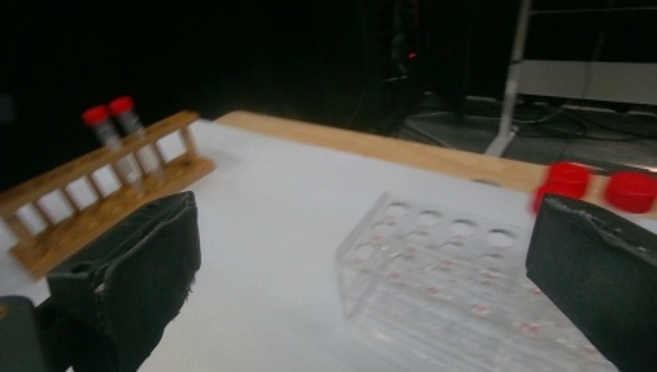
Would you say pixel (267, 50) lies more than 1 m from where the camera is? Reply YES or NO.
YES.
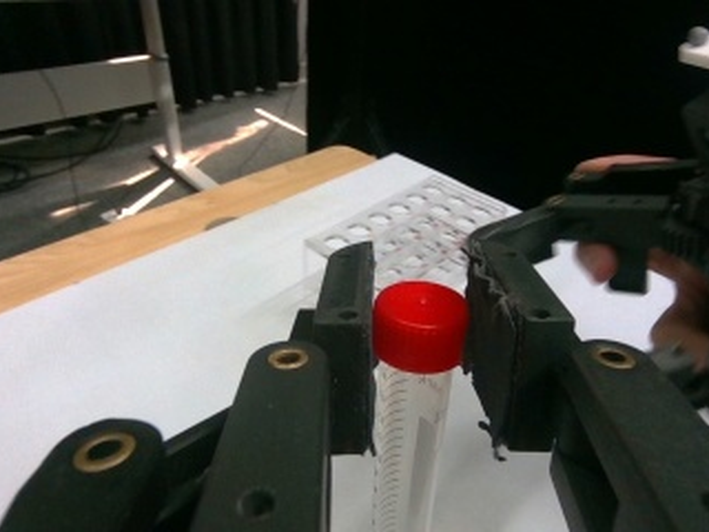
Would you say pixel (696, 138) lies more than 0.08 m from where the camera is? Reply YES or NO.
YES.
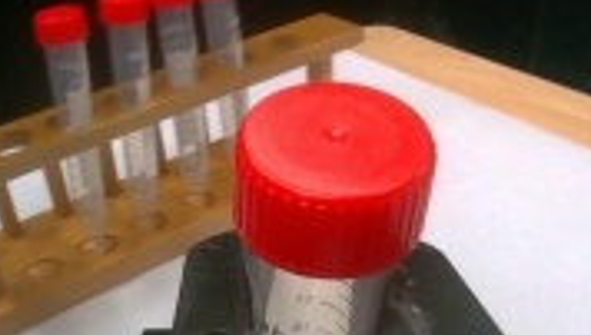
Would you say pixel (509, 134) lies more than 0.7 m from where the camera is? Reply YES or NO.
NO.
